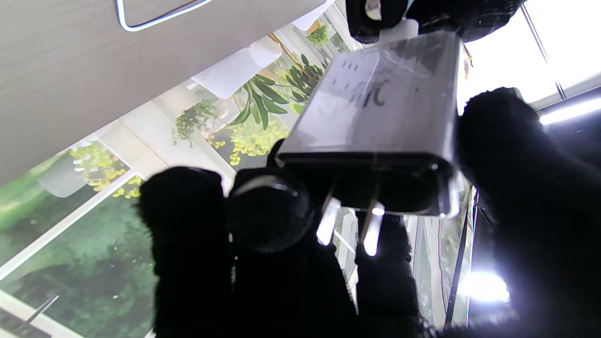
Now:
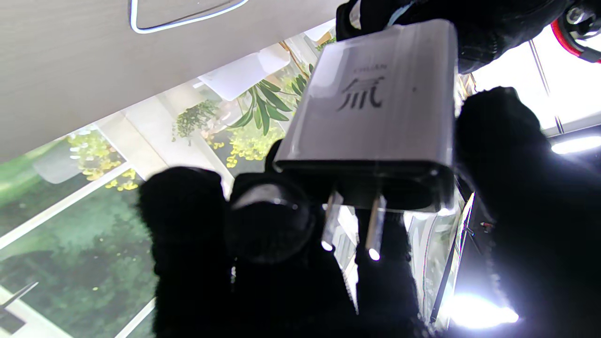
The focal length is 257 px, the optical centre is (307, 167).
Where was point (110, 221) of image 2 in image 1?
[121, 229]
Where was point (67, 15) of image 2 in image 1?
[51, 15]
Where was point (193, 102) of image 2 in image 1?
[189, 103]
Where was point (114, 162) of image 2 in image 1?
[118, 170]
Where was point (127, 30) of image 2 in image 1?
[113, 29]
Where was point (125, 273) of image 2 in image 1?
[142, 279]
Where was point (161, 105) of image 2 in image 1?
[158, 109]
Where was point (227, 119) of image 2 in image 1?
[225, 117]
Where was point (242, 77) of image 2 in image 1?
[236, 73]
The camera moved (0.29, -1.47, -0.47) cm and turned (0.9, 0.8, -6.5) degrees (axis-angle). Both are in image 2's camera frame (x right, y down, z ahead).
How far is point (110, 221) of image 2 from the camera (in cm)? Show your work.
Match in image 1: (121, 229)
Lens distortion: small
Without the rotation = (121, 229) rotated by (-0.9, -0.8, 6.5) degrees = (109, 212)
Shift in y = 212 − 221 = -9 px, too small to triangulate
Depth ≈ 40.7 cm
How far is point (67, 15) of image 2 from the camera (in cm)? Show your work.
Match in image 1: (51, 15)
Lens distortion: too large to triangulate
Depth ≈ 18.4 cm
